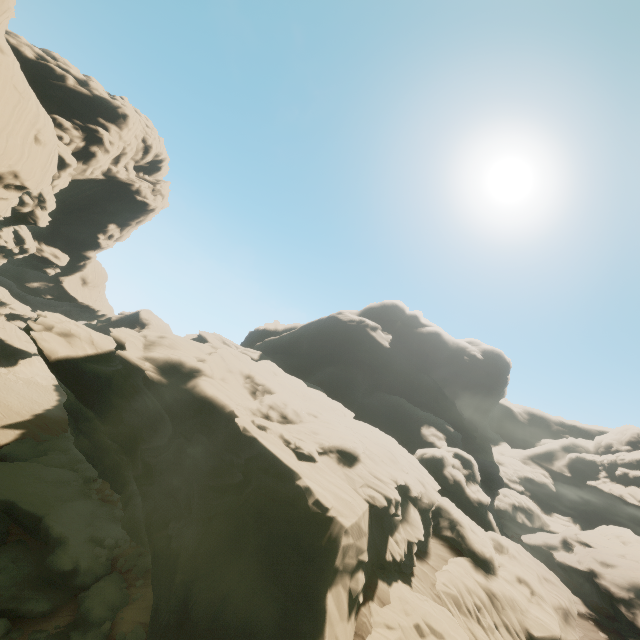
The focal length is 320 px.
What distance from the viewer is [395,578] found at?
18266mm

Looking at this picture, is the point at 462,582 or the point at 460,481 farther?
the point at 460,481

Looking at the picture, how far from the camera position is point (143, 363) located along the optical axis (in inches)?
860

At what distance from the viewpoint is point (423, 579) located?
20.3m

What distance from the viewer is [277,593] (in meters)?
13.3

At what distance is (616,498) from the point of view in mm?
53406

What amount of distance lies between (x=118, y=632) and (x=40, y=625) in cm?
507

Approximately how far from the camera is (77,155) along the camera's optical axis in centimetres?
4688

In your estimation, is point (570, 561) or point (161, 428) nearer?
point (161, 428)

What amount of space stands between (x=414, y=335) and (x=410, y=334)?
3.27ft

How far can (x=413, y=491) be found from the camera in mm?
24203

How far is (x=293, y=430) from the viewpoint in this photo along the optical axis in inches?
864

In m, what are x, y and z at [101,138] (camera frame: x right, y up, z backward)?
(-32.78, 27.23, -48.00)

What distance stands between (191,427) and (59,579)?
11182 mm

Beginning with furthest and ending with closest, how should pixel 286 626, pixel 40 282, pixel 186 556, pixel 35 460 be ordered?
pixel 40 282 → pixel 35 460 → pixel 186 556 → pixel 286 626

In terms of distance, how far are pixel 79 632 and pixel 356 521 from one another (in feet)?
46.1

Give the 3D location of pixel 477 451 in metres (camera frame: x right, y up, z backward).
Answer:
(26.49, -22.11, -53.81)

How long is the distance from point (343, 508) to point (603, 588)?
34.4 metres

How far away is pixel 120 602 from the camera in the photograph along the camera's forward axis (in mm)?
17141

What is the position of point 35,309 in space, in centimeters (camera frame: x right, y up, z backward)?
(-5343, 197, -6009)

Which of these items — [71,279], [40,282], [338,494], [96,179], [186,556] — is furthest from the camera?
[71,279]

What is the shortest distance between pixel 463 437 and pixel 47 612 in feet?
177

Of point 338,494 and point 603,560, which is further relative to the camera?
point 603,560
